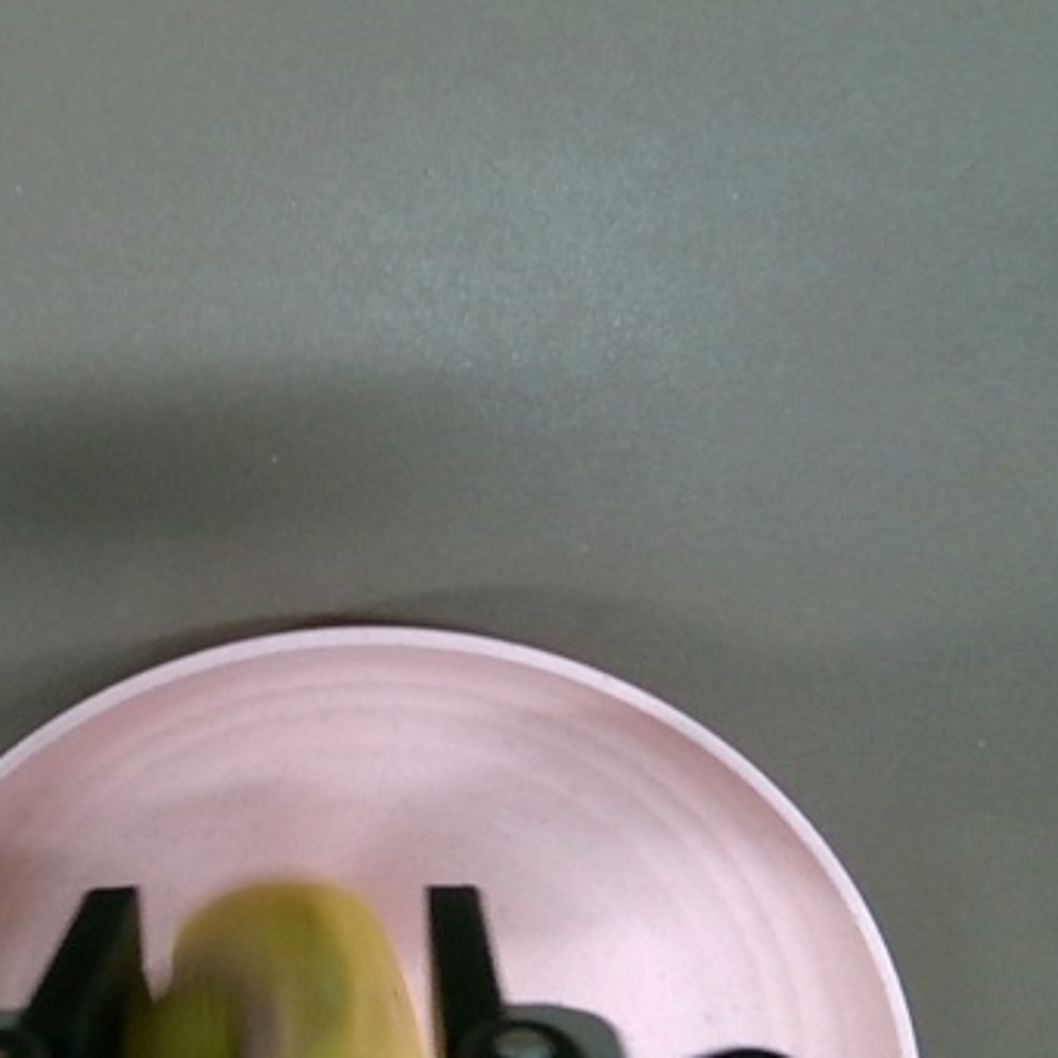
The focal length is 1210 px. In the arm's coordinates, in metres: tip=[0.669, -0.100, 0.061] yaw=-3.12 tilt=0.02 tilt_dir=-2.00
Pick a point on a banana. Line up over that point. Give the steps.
Banana: pixel (280, 1025)
Where the gripper would land: (282, 950)
Offset right in the image ≈ 0.000 m
Offset up in the image ≈ -0.006 m
Image right, in the arm's axes = (cos(yaw), sin(yaw)) = (cos(-3.12), sin(-3.12)) = (-1.000, -0.022)
Image up, in the arm's axes = (-sin(yaw), cos(yaw)) = (0.022, -1.000)
Move = offset right × image right + offset up × image up = 0.000 × (-1.000, -0.022) + (-0.006) × (0.022, -1.000) = (0.000, 0.006) m
Goal = tip + move = (0.669, -0.100) + (0.000, 0.006) = (0.669, -0.094) m
Length of the move = √(0.000² + 0.006²) = 0.006 m
Already lined up (within 0.02 m)? 0.006 < 0.02, so yes
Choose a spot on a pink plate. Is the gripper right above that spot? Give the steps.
Pink plate: pixel (392, 761)
Where the gripper would land: (282, 950)
Offset right in the image ≈ 0.017 m
Offset up in the image ≈ 0.009 m
Image right, in the arm's axes = (cos(yaw), sin(yaw)) = (cos(-3.12), sin(-3.12)) = (-1.000, -0.022)
Image up, in the arm's axes = (-sin(yaw), cos(yaw)) = (0.022, -1.000)
Move = offset right × image right + offset up × image up = 0.017 × (-1.000, -0.022) + 0.009 × (0.022, -1.000) = (-0.017, -0.009) m
Goal = tip + move = (0.669, -0.100) + (-0.017, -0.009) = (0.652, -0.109) m
Length of the move = √((-0.017)² + (-0.009)²) = 0.019 m
Lined up (within 0.02 m)? 0.019 < 0.02, so yes
